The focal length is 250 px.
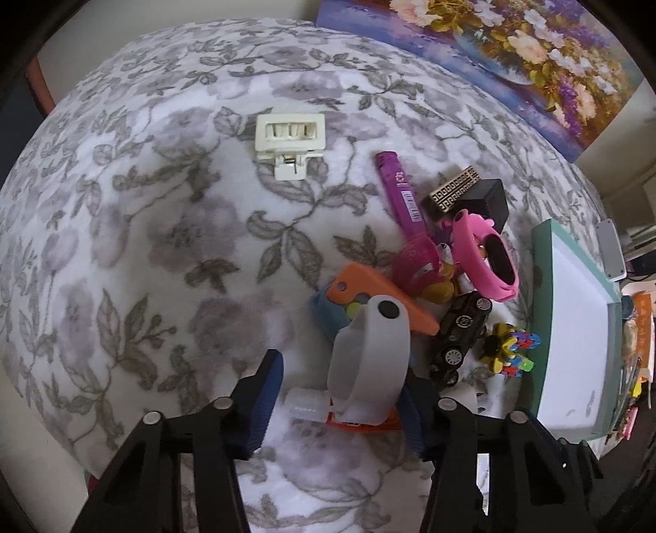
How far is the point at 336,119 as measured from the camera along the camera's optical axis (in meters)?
0.197

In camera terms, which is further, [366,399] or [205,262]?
[205,262]

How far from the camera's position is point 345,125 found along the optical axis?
197 millimetres

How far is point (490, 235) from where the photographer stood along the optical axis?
16.0 centimetres

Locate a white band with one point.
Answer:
[369, 356]

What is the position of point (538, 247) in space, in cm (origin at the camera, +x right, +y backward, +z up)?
(21.9, -19.9, 4.4)

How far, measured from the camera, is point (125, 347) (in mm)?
127

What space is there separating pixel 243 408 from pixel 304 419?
0.226 feet

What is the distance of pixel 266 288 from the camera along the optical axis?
154 mm

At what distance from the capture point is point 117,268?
0.136 metres

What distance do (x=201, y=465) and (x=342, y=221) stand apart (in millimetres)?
163

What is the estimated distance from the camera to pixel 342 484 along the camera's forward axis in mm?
132

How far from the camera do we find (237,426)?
0.068 meters

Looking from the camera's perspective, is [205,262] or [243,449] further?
[205,262]

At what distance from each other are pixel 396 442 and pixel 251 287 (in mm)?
142

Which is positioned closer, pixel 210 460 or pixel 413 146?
pixel 210 460

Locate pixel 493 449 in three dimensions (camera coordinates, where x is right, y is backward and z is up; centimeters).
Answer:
(5.5, -5.9, -5.5)

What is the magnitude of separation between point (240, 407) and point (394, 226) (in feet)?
0.517
